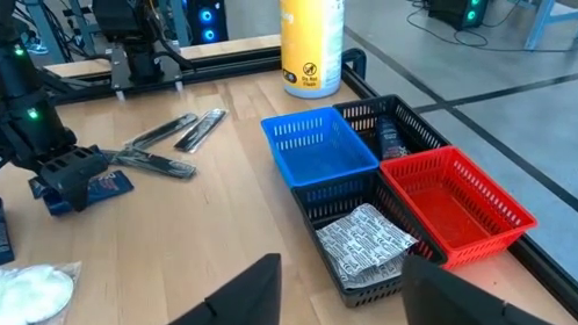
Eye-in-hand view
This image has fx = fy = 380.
Question: What's the distance to the black bin at (x=329, y=199) from the camera position?
Answer: 462 millimeters.

